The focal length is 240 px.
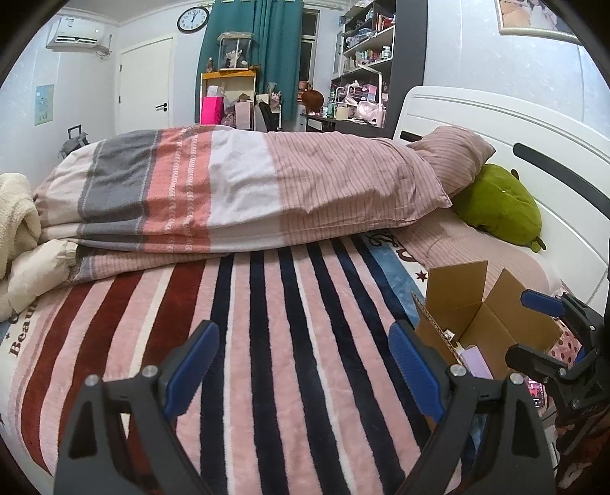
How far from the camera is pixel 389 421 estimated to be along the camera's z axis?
24.9cm

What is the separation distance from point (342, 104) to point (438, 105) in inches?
28.63

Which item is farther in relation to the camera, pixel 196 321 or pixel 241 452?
pixel 196 321

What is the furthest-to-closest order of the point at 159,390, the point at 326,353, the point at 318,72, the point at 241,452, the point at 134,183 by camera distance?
the point at 318,72
the point at 134,183
the point at 326,353
the point at 241,452
the point at 159,390

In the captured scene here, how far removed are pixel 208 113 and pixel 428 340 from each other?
266.6 cm

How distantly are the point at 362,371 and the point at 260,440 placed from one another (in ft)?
0.596

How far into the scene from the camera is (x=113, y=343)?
0.285m

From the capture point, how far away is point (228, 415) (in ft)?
0.802

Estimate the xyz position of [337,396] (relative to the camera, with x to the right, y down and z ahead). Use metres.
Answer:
(0.048, 0.195, 0.286)

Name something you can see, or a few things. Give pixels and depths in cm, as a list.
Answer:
- box (491, 326): 27.6 cm

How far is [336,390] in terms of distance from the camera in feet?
0.964

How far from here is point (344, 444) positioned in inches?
8.86

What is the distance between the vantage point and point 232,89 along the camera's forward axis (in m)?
2.106

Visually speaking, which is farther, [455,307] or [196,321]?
[196,321]

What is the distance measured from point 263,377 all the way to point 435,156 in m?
0.653

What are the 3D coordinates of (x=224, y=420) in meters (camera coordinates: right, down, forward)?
(-0.103, 0.212, 0.237)

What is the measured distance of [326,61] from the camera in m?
2.110

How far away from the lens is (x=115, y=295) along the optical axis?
37.1 cm
